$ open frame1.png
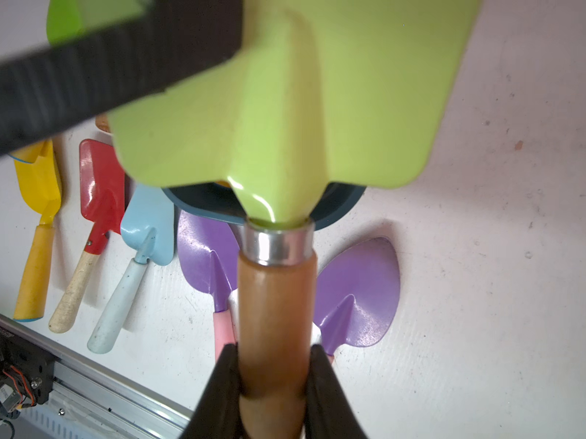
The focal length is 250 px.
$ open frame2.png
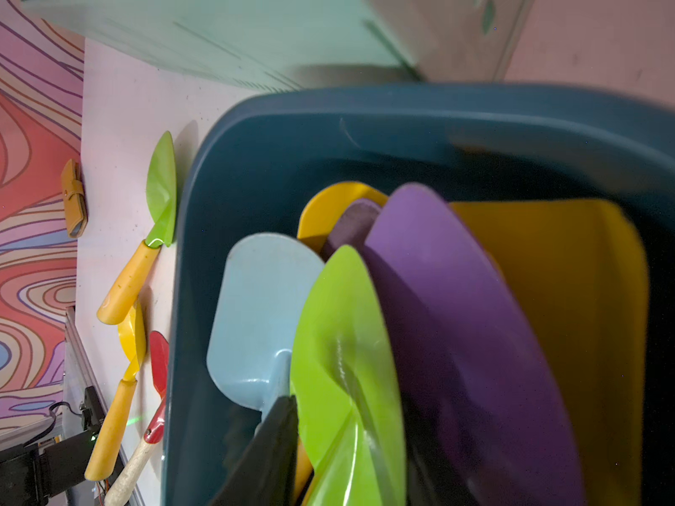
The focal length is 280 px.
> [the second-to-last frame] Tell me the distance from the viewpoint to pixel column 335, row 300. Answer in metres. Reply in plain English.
I'd estimate 0.229 meters.
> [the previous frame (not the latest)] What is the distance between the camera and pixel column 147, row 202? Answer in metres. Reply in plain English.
I'd say 0.256 meters.
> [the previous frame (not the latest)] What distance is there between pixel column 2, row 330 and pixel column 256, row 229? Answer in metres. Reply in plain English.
Somewhere around 0.505 meters.
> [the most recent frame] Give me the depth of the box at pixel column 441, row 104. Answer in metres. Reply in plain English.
It's 0.050 meters away.
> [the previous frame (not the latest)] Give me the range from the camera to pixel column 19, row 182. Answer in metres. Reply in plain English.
It's roughly 0.281 meters from the lens.
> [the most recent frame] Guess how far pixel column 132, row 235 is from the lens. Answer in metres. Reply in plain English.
The camera is 0.355 meters from pixel column 132, row 235.
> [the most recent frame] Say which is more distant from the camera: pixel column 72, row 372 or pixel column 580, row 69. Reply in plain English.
Pixel column 72, row 372 sits farther back.
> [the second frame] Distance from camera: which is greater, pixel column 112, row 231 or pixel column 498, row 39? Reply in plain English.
Pixel column 112, row 231.
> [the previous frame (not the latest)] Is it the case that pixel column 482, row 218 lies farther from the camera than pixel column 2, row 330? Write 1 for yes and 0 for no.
0
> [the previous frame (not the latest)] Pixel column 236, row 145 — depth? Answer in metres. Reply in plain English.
About 0.059 meters.
